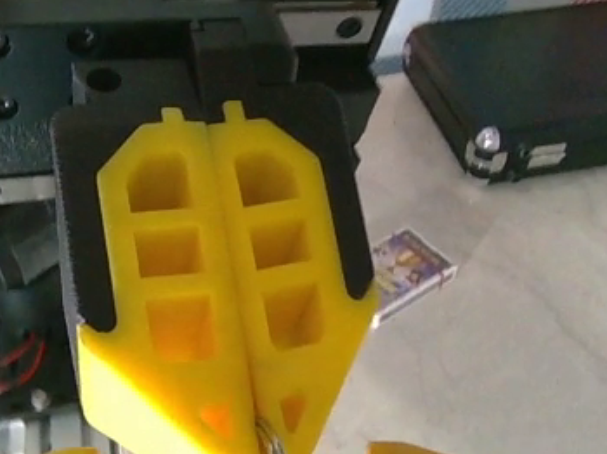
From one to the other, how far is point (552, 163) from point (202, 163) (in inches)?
23.66

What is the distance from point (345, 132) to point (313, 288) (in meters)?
0.029

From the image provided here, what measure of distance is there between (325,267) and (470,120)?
562 millimetres

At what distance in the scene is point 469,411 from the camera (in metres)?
0.503

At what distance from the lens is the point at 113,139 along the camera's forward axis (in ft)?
0.354

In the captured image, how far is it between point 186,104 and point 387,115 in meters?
0.653

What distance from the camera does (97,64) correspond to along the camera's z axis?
0.117 metres

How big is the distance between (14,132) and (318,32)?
0.066 metres

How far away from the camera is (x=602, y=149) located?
0.663 m

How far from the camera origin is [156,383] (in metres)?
0.100

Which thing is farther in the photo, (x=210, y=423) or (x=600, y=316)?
(x=600, y=316)

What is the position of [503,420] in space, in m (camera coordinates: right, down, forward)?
(0.140, 0.137, 0.499)

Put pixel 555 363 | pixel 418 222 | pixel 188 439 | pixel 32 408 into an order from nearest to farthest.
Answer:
pixel 188 439, pixel 32 408, pixel 555 363, pixel 418 222

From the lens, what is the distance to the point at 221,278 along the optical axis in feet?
0.353

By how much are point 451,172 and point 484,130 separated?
0.225 ft

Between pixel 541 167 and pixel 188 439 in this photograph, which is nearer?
pixel 188 439

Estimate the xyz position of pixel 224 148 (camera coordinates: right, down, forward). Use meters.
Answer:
(-0.013, -0.013, 0.113)

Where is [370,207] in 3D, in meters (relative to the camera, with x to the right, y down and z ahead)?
(0.061, -0.019, 0.651)

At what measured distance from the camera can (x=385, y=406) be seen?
50.3 centimetres

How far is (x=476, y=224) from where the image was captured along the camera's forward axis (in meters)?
0.636

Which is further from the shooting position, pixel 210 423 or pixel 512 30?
pixel 512 30

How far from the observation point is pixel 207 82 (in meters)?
0.117

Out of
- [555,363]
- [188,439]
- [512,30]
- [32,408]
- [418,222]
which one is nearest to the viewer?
[188,439]
